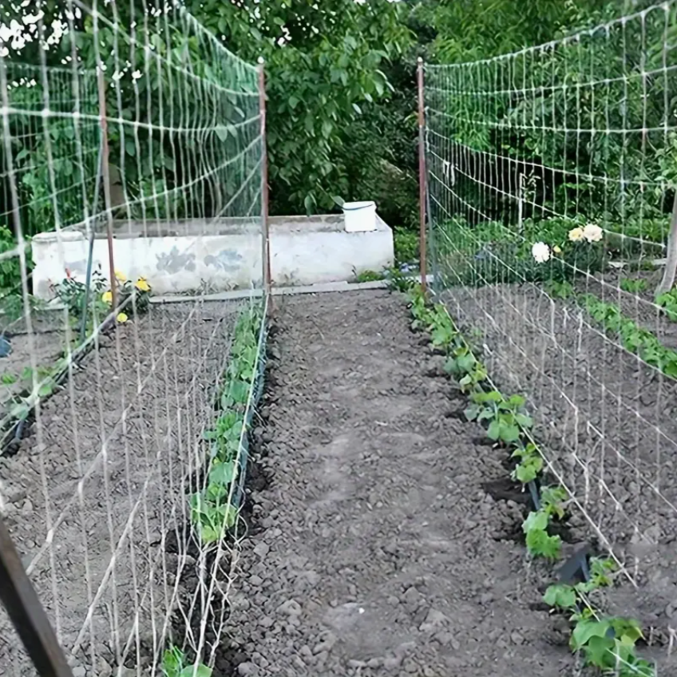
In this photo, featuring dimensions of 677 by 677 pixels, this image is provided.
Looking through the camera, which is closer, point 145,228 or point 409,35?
point 145,228

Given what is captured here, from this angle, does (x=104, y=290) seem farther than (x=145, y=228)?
Yes

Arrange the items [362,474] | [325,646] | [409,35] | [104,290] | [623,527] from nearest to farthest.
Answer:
[325,646], [623,527], [362,474], [104,290], [409,35]

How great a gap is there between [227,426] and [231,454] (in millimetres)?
139

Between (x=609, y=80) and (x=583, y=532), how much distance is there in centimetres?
127

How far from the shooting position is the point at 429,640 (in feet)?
6.74

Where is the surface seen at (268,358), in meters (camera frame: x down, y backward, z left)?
(0.11, -4.52, 0.37)

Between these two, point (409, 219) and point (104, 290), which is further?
point (409, 219)

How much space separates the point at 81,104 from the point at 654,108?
2574 millimetres

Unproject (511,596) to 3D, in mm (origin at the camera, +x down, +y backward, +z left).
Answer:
(675, -2229, -452)

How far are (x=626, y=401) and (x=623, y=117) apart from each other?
161 centimetres

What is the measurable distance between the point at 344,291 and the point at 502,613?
14.4ft

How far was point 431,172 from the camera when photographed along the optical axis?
227 inches

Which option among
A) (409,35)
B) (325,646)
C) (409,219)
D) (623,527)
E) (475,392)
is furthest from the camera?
(409,219)

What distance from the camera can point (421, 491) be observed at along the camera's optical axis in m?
2.88

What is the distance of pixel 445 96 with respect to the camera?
5234mm

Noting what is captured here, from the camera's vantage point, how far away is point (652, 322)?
470 cm

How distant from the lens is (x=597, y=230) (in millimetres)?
4715

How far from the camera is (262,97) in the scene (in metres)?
5.20

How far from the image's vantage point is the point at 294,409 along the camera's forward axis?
3748 mm

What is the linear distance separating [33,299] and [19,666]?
2.76m

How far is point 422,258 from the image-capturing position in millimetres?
5570

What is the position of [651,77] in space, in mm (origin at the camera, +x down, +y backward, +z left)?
(-947, -3098, -1136)
